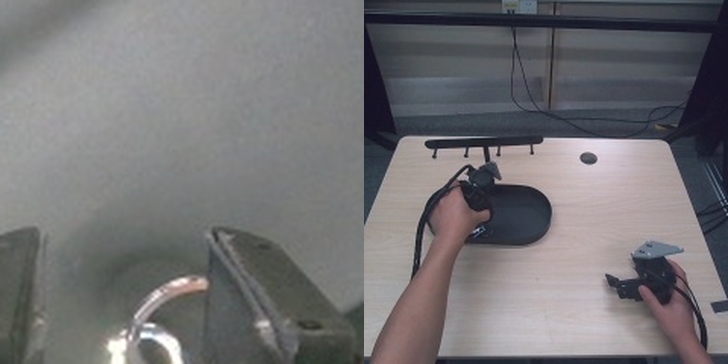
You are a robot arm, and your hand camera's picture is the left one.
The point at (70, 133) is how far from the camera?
I'd say 13.7 centimetres.
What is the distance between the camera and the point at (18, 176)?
13.5 centimetres or so.
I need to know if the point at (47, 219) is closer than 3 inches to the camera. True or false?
false
